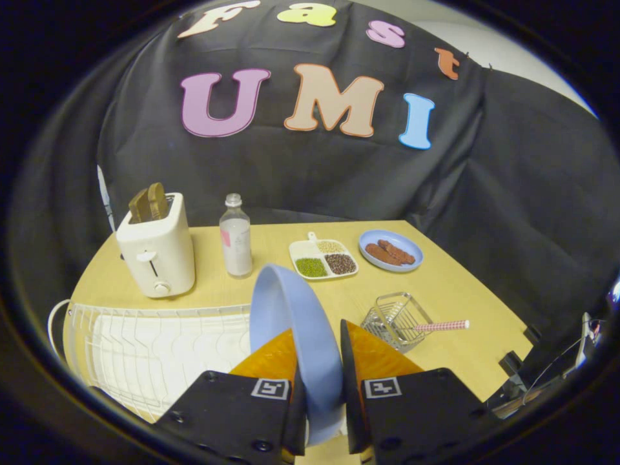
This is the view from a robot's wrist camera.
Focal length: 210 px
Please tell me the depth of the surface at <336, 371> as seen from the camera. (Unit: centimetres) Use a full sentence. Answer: From where the picture was taken, the surface at <336, 371> is about 8.1 cm away.
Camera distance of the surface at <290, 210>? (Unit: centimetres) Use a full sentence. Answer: The distance from the camera to the surface at <290, 210> is 85.2 cm.
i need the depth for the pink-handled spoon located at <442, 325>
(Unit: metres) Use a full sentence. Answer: Seen from the camera, the pink-handled spoon located at <442, 325> lies at a depth of 0.222 m.
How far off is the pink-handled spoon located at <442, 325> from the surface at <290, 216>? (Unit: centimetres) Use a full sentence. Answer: The 3D distance between the surface at <290, 216> and the pink-handled spoon located at <442, 325> comes to 73.3 cm.
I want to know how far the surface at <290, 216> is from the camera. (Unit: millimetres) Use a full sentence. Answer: The distance from the camera to the surface at <290, 216> is 870 mm.
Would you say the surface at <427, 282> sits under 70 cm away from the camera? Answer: Yep
